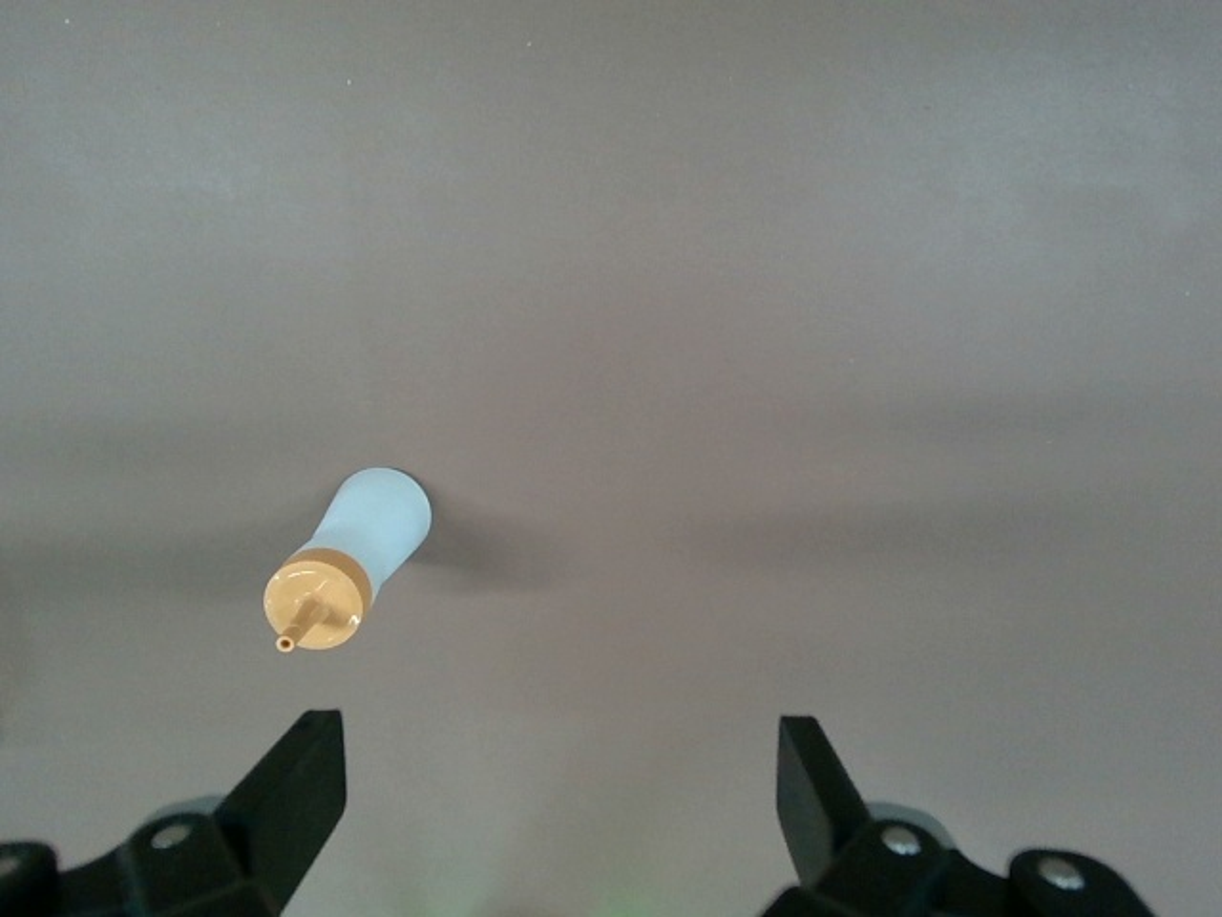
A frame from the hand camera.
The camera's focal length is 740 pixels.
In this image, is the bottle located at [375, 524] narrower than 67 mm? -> yes
